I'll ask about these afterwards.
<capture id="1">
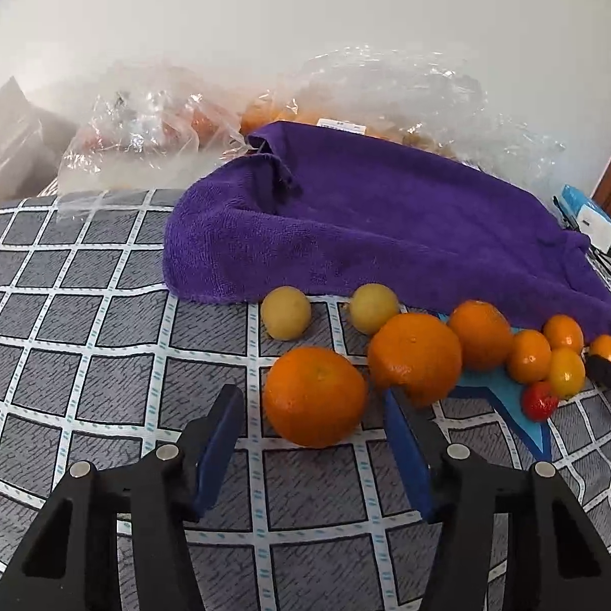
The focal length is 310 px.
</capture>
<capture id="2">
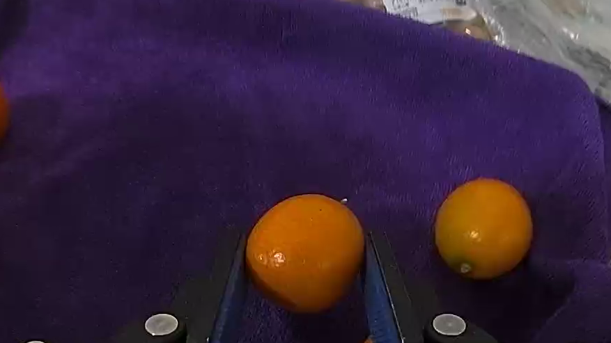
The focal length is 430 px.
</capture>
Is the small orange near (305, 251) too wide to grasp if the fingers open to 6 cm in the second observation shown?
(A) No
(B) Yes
A
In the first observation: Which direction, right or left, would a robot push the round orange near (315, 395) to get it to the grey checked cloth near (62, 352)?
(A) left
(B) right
A
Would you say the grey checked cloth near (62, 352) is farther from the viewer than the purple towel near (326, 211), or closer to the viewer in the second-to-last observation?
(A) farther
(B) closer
B
